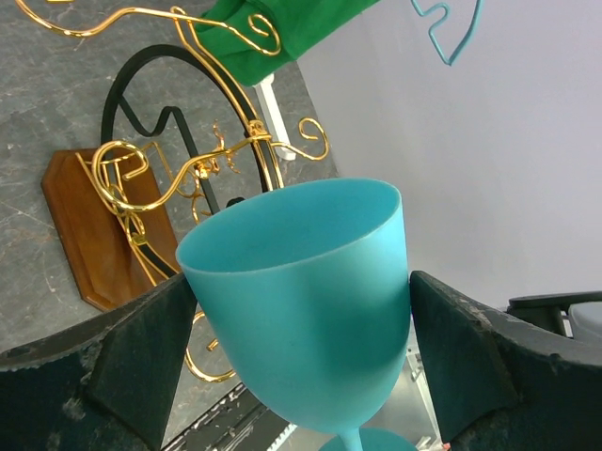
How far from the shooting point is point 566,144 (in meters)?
0.657

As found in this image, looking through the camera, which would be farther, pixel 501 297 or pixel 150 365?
pixel 501 297

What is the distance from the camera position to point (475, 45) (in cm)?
69.0

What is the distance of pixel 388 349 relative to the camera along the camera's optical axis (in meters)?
0.126

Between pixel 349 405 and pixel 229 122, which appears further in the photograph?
pixel 229 122

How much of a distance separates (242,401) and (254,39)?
1.758 feet

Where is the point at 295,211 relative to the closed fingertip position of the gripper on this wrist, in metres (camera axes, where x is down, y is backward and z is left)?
(-0.025, -0.016, 0.003)

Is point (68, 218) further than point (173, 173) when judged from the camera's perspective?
No

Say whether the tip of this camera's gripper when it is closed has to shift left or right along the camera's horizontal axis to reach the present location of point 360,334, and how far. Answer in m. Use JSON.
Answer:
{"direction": "right", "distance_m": 0.019}

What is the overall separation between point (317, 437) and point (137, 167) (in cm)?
54.7

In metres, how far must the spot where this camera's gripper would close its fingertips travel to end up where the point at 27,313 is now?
0.393

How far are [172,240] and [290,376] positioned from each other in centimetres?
44.2

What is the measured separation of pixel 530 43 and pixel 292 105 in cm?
46.6

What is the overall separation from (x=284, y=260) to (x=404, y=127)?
2.373ft

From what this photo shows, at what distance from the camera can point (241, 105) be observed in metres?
0.297

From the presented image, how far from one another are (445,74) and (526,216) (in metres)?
0.330

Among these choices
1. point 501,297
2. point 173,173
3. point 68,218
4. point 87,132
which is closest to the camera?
point 68,218

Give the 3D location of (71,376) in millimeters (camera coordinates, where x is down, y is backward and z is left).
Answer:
(29, -70, 45)

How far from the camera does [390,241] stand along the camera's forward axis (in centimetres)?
11.2

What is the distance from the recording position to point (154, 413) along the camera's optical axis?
10.6cm

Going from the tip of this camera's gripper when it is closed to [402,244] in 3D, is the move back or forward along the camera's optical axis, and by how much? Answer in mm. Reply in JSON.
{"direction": "back", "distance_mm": 29}

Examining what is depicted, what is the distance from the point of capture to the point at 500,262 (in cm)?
79.5

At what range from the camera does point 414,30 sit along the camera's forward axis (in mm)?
742

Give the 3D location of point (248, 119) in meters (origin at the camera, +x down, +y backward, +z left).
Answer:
(-0.085, -0.296, 0.047)

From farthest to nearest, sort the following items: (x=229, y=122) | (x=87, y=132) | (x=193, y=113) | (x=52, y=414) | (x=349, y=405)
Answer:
(x=229, y=122) > (x=193, y=113) > (x=87, y=132) > (x=349, y=405) > (x=52, y=414)

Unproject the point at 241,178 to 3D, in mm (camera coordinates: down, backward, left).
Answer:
(-82, -658, 117)

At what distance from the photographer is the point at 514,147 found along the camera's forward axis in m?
0.708
